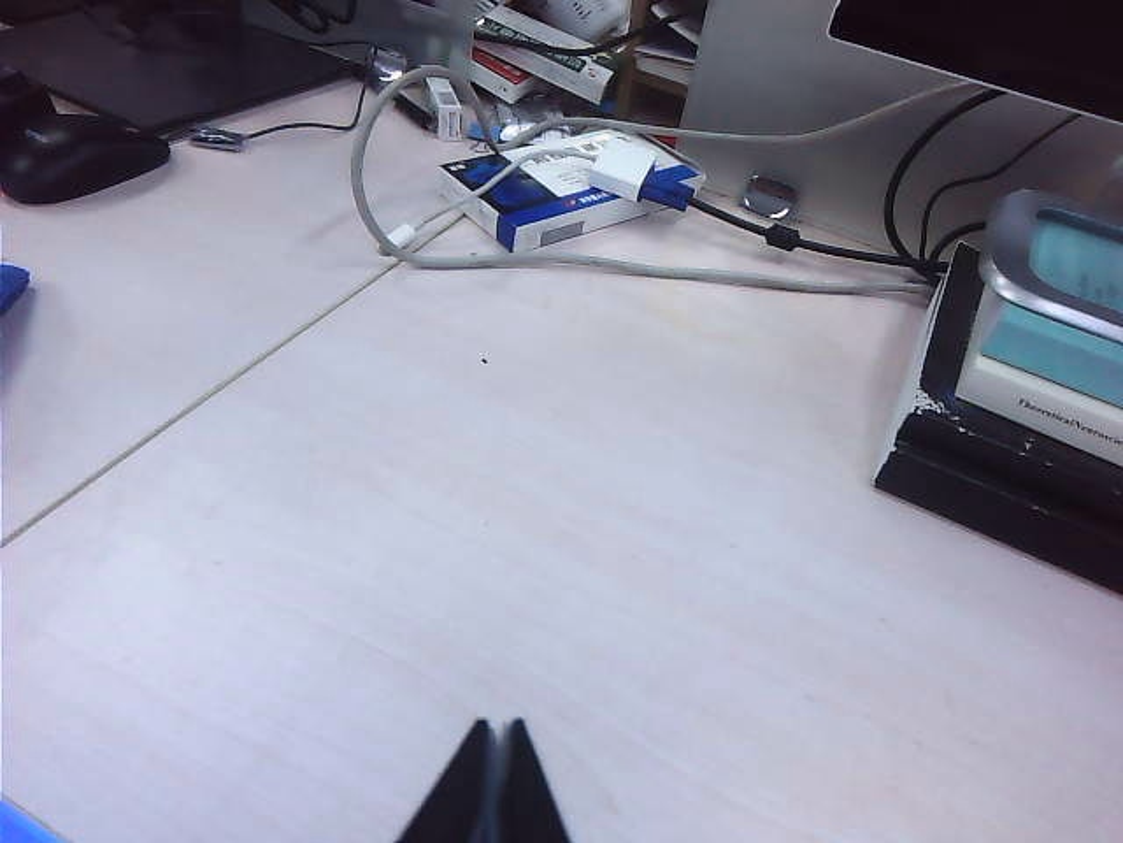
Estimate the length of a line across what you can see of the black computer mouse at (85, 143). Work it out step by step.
Actual size ≈ 5.5 cm
Edge pixels: (85, 115), (85, 194)
Size in the image = 194 − 115 = 79 px
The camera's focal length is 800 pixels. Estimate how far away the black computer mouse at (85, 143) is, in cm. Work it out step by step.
Depth = focal length × actual size / size in the image = 800 × 5.5 / 79 = 55.7 cm
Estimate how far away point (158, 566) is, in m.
0.334
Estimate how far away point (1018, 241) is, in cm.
44.5
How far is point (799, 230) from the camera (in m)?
0.647
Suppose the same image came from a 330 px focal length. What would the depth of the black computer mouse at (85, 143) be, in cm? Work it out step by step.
Depth = focal length × actual size / size in the image = 330 × 5.5 / 79 = 23.0 cm
